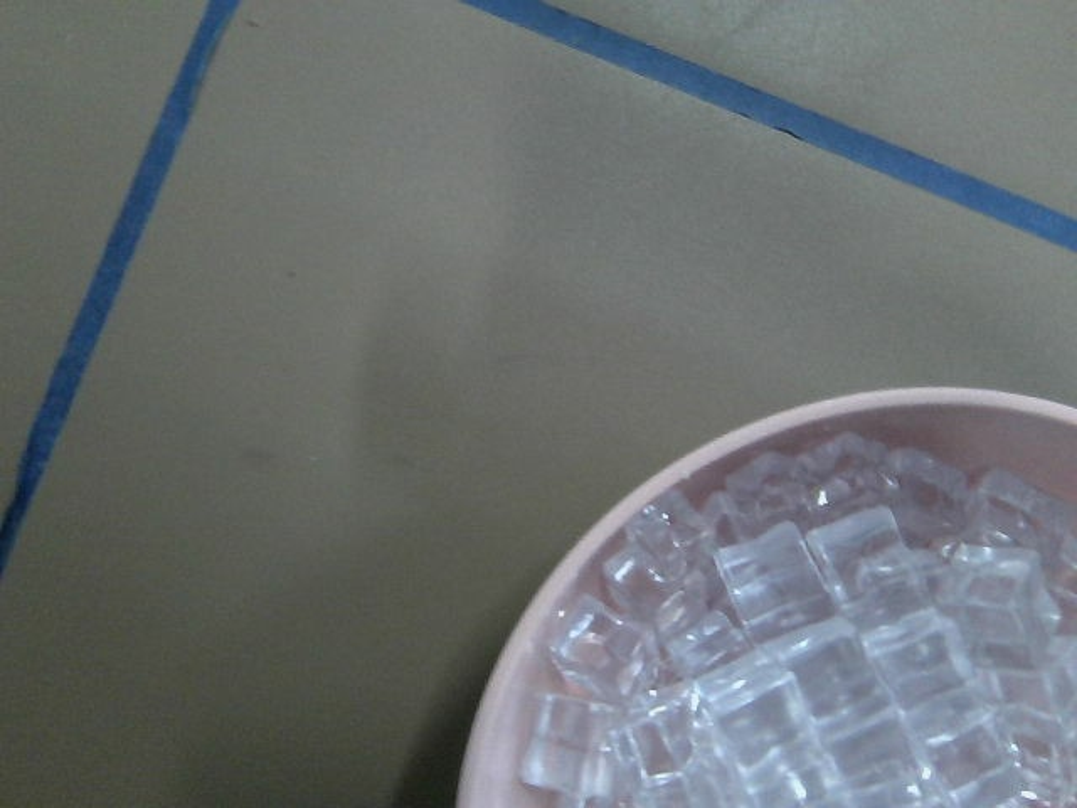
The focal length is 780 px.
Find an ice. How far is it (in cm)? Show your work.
Position in the image: (779, 596)
Opposite edges: (756, 539), (793, 628)
Apparent size = √((793 - 756)² + (628 - 539)²) = 96 px
True size ≈ 2.4 cm
Depth = focal length × true size / apparent size = 780 × 2.4 / 96 = 19.5 cm
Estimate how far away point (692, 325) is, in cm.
26.3
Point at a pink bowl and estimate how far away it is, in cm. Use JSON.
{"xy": [973, 428], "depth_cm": 18.4}
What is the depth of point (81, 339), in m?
0.27
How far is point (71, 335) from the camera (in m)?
0.26
